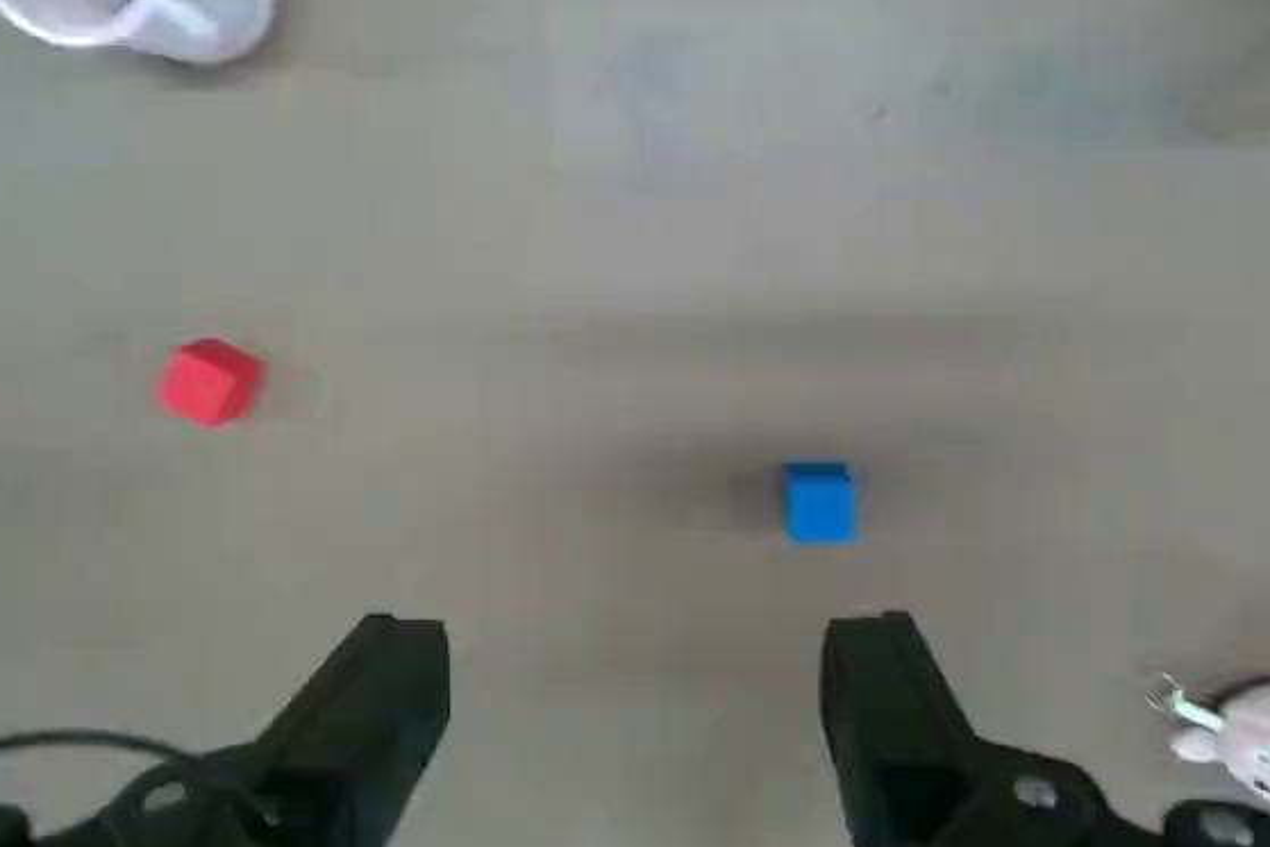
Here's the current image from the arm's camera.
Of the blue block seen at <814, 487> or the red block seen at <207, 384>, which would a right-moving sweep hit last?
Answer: The blue block
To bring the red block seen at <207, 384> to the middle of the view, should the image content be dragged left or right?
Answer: Right
